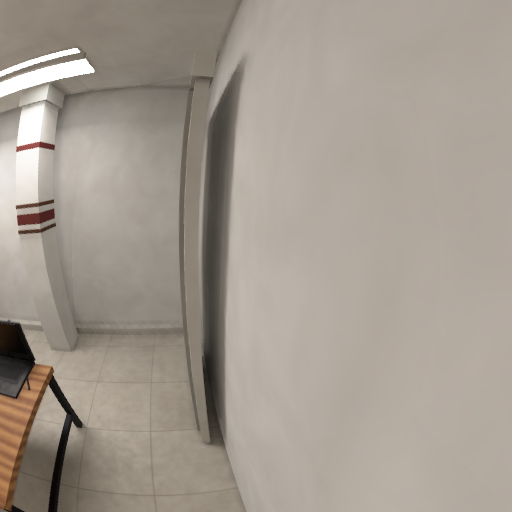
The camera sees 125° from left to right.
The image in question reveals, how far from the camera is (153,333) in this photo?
8.948ft

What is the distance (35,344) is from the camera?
1919mm

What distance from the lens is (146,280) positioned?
2.60 meters

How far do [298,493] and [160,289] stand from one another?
2.69 meters

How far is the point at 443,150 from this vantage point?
0.13 m

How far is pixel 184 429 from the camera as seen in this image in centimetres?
152.7

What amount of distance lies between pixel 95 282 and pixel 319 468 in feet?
9.74

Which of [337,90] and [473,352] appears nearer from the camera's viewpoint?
[473,352]

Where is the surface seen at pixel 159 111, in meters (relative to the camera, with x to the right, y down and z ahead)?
(-1.047, -1.568, 2.057)

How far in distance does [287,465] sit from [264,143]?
76.1 cm

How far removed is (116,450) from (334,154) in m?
2.23

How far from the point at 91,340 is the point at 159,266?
4.530 ft

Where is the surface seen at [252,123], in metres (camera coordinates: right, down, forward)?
(-0.010, -0.374, 0.588)

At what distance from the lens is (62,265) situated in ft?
7.18

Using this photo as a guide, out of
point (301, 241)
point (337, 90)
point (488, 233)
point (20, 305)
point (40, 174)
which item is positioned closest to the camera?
point (488, 233)

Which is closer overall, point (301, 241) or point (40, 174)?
point (301, 241)

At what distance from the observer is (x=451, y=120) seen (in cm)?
11.4

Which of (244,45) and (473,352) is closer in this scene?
(473,352)

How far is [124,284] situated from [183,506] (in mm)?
2404

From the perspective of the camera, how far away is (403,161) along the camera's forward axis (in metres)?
0.17

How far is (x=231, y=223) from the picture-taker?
849 mm

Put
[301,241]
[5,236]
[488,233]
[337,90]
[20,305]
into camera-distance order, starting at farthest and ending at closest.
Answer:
[20,305]
[5,236]
[301,241]
[337,90]
[488,233]

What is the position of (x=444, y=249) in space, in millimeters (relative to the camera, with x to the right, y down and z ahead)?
(144, -5, 139)
